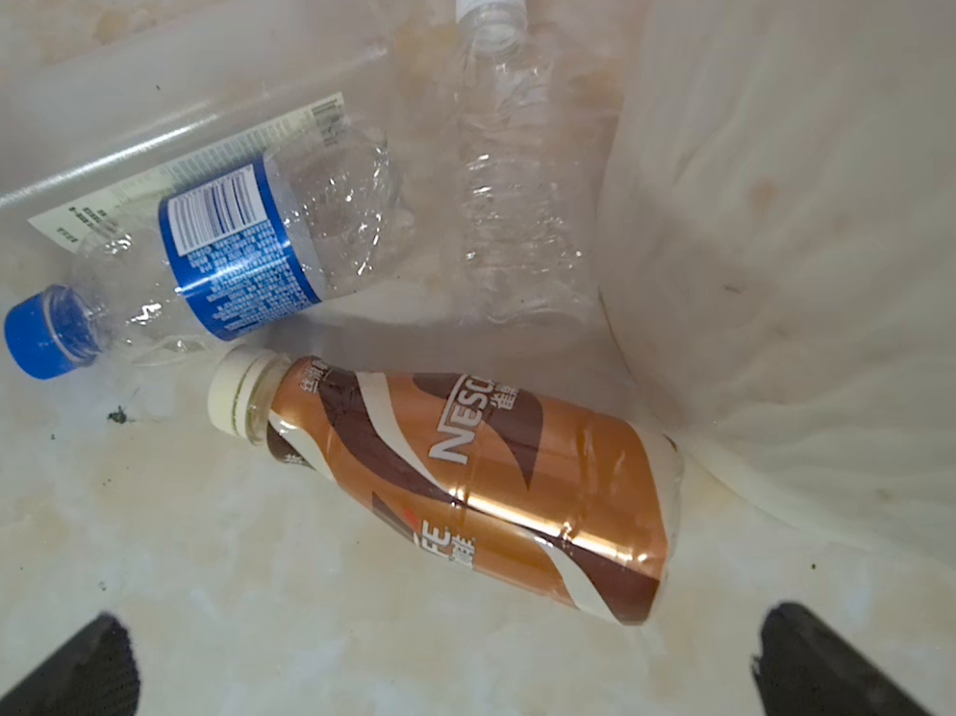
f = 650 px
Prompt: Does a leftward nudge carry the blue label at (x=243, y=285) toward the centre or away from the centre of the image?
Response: away from the centre

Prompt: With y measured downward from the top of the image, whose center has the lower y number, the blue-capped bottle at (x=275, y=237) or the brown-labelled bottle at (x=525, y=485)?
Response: the blue-capped bottle

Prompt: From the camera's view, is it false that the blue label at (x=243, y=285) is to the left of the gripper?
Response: no

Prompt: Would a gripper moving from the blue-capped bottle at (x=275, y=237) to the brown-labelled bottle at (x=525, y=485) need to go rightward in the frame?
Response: yes

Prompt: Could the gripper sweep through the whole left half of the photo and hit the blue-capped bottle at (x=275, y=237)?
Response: yes

